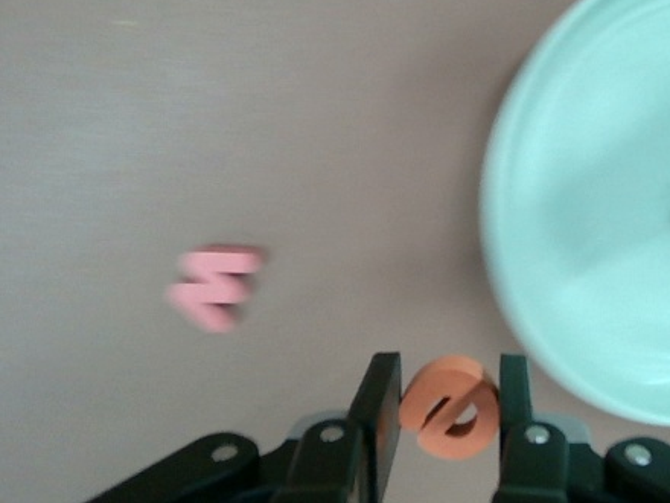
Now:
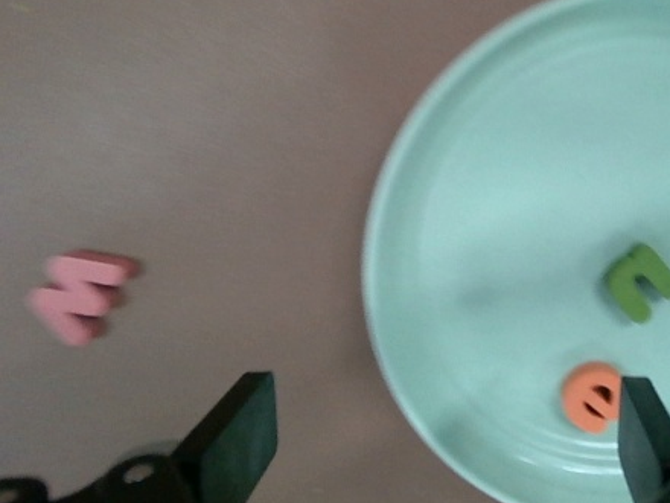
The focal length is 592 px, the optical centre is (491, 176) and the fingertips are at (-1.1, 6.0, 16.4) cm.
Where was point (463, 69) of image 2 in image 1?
[562, 37]
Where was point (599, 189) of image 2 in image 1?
out of view
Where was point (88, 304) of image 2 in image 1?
[223, 293]
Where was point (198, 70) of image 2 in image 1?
[297, 69]
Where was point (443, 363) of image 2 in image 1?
[557, 293]
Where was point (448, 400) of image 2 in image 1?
[564, 327]
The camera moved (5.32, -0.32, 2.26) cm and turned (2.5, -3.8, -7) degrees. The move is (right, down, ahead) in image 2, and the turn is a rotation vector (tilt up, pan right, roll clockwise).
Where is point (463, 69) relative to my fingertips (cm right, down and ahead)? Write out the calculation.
In image 1: (562, 37)
Lens distortion: small
Corrected for the turn = (562, 37) rotated by (-2.5, 3.8, 7) degrees = (616, 75)
Shift in x = 616 - 463 = 153 px
Pixels from centre = 616 - 491 = 125 px
Depth = (focal length * move right - pixels from centre * move ahead) / shift = (592 * 5.32 - 125 * 2.26) / 153 = (3149.44 - 282.5) / 153 = 2866.94 / 153 = 18.7 cm
Right of the camera = (x - centre x) * depth / focal length = (463 - 491) * 18.7 / 592 = -0.9 cm
Down from the camera = (y - centre y) * depth / focal length = (69 - 176) * 18.7 / 592 = -3.4 cm
From the fingertips = (right, down, depth) - fingertips = (-0.9, -3.4, 18.7) - (-1.1, 6.0, 16.4) = (0.2, -9.4, 2.3) cm
Between the fingers? no
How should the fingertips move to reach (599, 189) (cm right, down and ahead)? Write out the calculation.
In image 1: out of view, so can't triangulate
Depth ~ 22.0 cm
Right of the camera = (x - centre x) * depth / focal length = (599 - 491) * 22.0 / 592 = 4.0 cm
Down from the camera = (y - centre y) * depth / focal length = (189 - 176) * 22.0 / 592 = 0.5 cm
From the fingertips = (right, down, depth) - fingertips = (4.0, 0.5, 22.0) - (-1.1, 6.0, 16.4) = (5.1, -5.5, 5.6) cm
Between the fingers? no
